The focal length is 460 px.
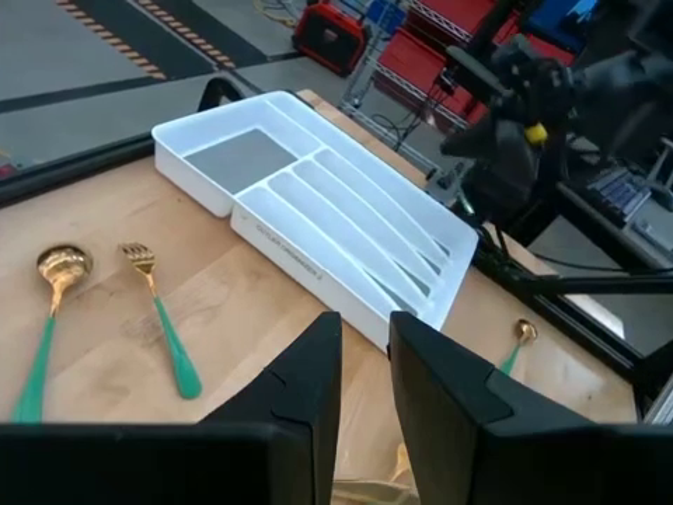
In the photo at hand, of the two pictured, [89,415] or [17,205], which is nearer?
[89,415]

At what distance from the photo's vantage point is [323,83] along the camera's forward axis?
3.18m

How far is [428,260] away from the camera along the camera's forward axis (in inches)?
24.41

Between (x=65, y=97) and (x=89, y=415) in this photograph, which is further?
(x=65, y=97)

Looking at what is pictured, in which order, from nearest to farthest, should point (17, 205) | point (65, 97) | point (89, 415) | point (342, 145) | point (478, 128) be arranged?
point (89, 415)
point (17, 205)
point (478, 128)
point (342, 145)
point (65, 97)

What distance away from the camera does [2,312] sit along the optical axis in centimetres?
33.5

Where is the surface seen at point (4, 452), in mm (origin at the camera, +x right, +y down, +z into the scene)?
(-26, 16, 34)

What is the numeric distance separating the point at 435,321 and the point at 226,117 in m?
0.38

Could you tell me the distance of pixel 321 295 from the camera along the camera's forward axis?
498 mm

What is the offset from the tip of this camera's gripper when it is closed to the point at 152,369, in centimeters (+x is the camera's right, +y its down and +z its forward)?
(-15.7, 7.5, 25.2)

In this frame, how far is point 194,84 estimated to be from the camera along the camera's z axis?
238.0 cm

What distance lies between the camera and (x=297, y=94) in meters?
0.84

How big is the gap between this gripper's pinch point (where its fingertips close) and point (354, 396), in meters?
0.35

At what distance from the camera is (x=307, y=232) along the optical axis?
0.52 metres

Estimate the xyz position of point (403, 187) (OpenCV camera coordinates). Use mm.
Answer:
(97, -96, 674)

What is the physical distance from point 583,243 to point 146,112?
5.943 feet

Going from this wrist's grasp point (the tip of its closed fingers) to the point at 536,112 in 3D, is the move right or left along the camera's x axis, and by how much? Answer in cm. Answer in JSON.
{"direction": "right", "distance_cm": 18.9}

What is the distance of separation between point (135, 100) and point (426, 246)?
187.6cm

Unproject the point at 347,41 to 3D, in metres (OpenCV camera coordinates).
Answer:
(0.071, -1.483, 3.200)

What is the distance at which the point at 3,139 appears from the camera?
1523mm

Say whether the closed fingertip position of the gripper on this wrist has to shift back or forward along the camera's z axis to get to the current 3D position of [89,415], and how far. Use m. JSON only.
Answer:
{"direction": "forward", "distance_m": 0.206}

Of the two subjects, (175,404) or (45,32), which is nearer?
(175,404)

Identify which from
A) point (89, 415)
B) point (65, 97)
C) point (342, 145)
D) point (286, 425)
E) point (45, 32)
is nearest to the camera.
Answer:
point (286, 425)

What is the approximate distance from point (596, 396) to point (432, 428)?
681 mm

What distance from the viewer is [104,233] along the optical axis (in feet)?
1.42

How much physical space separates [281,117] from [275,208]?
239 millimetres

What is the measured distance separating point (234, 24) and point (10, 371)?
338.6 cm
